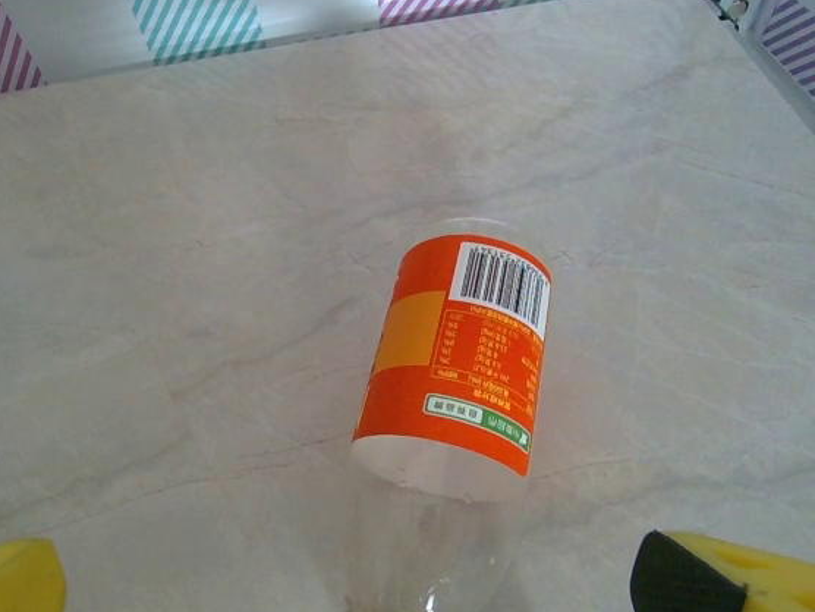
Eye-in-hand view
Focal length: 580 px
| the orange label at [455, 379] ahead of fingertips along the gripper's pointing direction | 0.083 m |
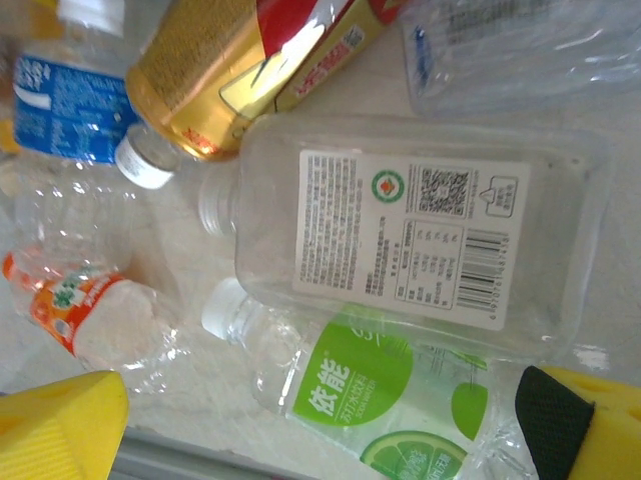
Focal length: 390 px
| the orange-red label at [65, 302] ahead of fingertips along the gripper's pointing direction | 0.123 m |
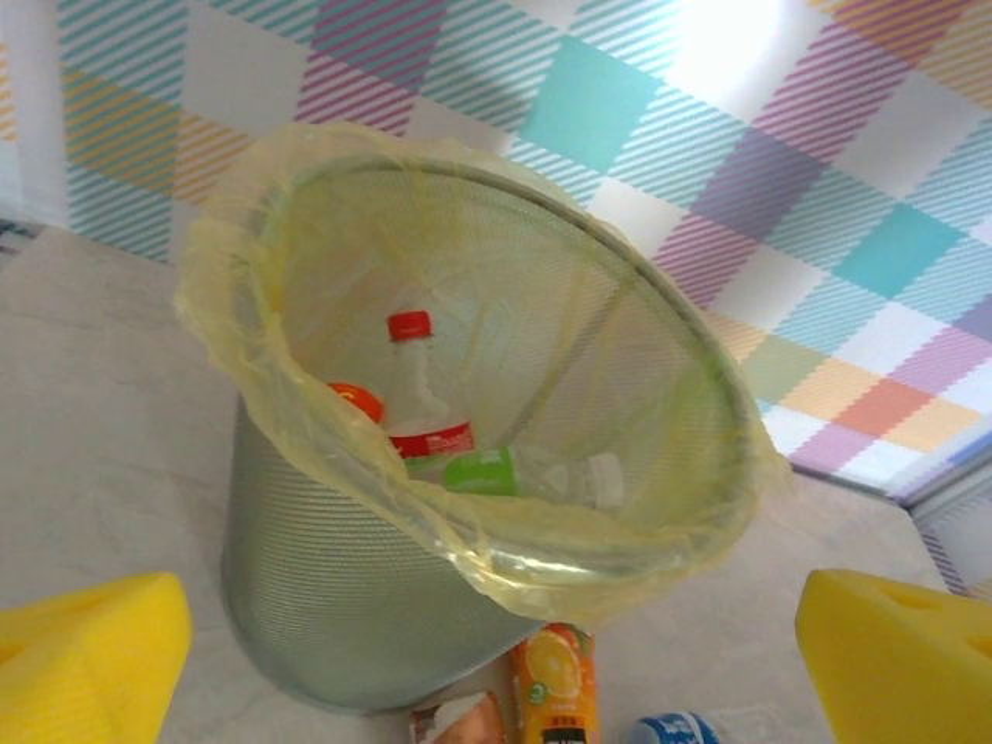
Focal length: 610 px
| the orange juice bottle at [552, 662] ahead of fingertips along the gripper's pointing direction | 0.225 m |
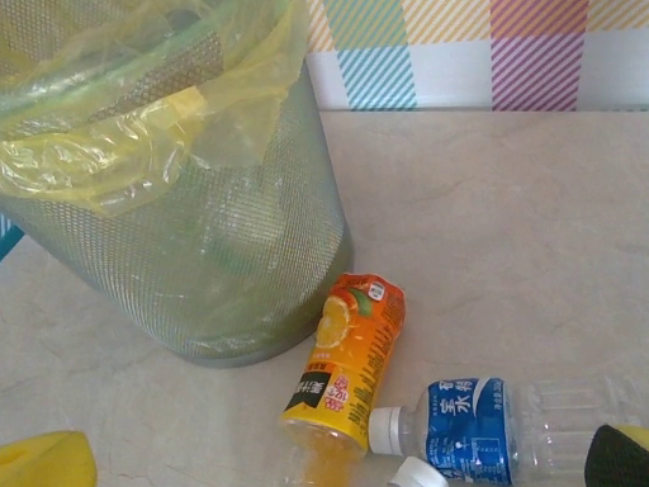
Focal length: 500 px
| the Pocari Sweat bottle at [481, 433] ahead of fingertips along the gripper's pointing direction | 0.146 m |
